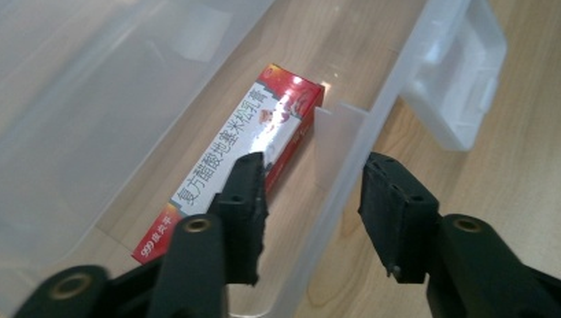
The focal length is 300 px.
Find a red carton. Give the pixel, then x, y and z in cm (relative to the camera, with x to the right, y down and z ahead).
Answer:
(239, 141), at (-2.3, -1.0, 16.9)

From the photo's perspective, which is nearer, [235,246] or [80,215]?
[235,246]

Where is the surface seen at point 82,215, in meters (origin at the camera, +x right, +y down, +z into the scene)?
(-0.130, 0.037, 0.194)

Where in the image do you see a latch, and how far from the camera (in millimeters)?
(465,77), 140 millimeters

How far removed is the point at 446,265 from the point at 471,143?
0.309 ft

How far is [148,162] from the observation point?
204mm

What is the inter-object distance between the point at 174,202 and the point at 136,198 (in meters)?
0.052

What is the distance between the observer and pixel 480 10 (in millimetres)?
136

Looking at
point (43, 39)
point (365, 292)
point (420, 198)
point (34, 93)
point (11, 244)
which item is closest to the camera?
point (420, 198)

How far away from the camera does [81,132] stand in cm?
21.8

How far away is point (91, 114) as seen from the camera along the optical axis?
0.223m

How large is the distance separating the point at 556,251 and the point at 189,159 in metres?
0.222

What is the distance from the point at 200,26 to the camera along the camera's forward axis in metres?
0.248

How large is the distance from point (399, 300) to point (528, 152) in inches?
4.88

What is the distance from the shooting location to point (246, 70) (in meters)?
0.226

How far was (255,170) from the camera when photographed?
0.091 meters

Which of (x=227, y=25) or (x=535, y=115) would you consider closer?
(x=535, y=115)

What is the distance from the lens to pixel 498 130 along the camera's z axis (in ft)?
0.626

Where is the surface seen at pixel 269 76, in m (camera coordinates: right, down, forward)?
(-0.007, -0.051, 0.184)
